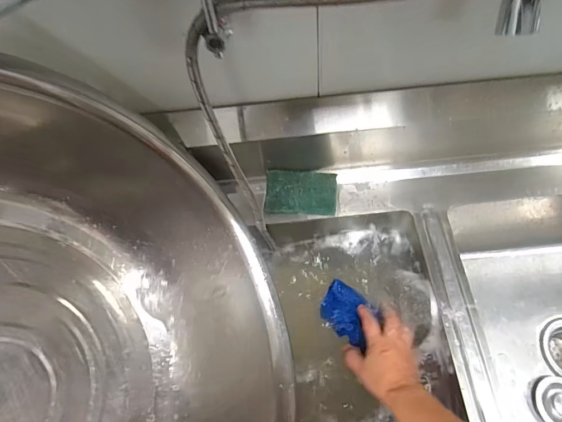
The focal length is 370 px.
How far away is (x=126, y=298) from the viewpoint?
0.564 metres

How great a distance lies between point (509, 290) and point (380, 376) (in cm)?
40.5

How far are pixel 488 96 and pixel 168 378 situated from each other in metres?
0.841

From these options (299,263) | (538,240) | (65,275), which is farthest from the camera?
(538,240)

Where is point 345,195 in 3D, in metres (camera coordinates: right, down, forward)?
(0.109, -0.026, 0.600)

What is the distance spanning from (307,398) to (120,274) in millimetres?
329

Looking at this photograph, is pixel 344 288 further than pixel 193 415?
Yes

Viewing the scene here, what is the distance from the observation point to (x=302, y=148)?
63.5cm

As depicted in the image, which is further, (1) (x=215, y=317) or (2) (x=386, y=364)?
(1) (x=215, y=317)

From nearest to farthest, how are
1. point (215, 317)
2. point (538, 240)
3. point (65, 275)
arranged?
point (65, 275), point (215, 317), point (538, 240)

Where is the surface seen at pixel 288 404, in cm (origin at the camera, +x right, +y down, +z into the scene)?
(1.2, 26.4, 51.3)

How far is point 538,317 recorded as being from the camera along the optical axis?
0.699m

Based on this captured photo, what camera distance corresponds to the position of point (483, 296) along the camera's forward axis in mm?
712

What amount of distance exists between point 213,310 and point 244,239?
0.121m

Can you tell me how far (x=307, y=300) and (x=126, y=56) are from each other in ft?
1.481

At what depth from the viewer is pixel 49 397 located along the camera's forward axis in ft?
1.471

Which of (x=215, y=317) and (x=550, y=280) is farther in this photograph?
(x=550, y=280)

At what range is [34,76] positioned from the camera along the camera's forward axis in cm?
38.5

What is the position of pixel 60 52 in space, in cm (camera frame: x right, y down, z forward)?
(-24.3, -17.6, 41.2)

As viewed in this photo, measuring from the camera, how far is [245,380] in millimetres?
551

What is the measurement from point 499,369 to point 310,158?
50.3cm

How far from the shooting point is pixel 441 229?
1.788ft

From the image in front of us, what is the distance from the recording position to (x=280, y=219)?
0.592 metres
